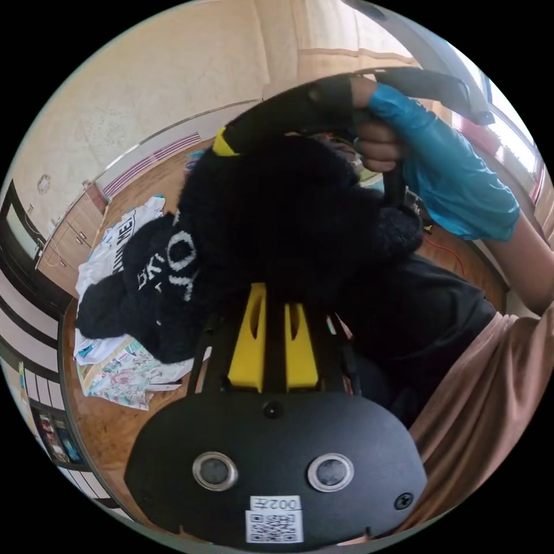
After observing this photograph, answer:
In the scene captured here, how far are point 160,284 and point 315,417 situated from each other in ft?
1.238

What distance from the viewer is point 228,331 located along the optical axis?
0.081m

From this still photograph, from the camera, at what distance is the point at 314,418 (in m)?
0.043

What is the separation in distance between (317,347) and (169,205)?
0.750m

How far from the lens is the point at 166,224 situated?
368 mm

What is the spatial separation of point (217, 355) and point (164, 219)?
47.2 cm

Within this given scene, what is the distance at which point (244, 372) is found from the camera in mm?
63

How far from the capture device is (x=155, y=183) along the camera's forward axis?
32.06 inches

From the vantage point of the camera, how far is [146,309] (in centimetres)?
27.3

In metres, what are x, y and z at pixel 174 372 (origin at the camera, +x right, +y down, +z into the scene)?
(-0.386, 0.333, 0.465)

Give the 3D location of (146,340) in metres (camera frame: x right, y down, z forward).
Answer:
(-0.286, 0.126, 0.266)

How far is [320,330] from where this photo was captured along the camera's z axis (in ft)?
0.271

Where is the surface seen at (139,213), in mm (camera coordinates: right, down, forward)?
(-633, -304, 533)

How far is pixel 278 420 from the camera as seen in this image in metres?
0.042

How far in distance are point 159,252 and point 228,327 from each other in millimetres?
347

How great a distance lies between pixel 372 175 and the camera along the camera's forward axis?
0.513 meters

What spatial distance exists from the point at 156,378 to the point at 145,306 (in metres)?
0.340
